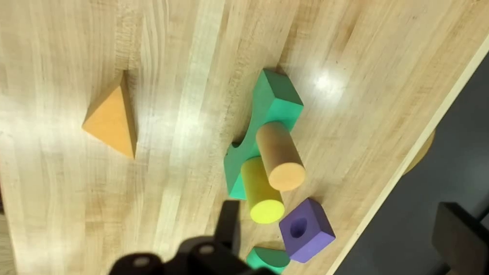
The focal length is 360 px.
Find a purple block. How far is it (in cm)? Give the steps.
Position in the image: (313, 232)
Edge pixels: (284, 248), (325, 214)
Span in the image = sqrt((325 - 284)^2 + (248 - 214)^2) = 53 px
True span ≈ 8.8 cm
Distance = focal length * true span / span in the image = 360 * 8.8 / 53 = 59.8 cm
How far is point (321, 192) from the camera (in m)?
0.595
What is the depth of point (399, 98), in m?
0.511
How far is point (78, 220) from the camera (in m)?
0.527
